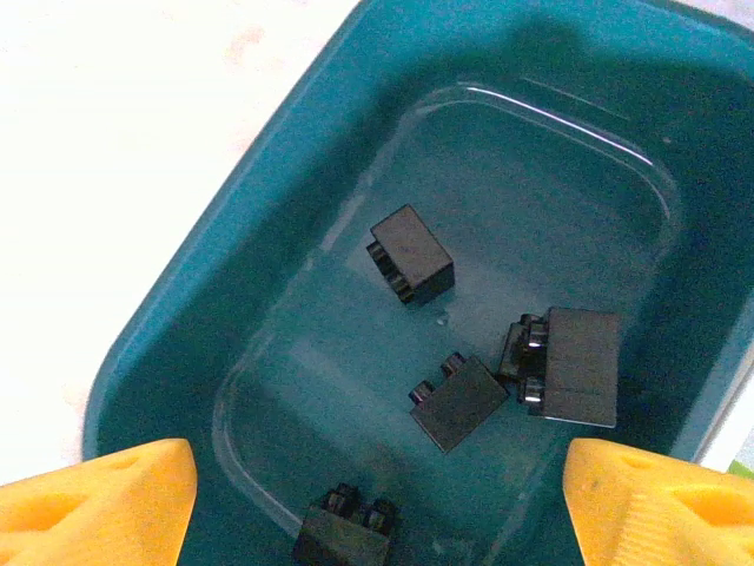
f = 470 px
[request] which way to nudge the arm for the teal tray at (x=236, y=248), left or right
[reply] left
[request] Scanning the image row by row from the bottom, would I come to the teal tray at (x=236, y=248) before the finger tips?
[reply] no
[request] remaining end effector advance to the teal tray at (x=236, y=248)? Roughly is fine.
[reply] ~4 inches
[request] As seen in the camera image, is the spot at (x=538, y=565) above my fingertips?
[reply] no
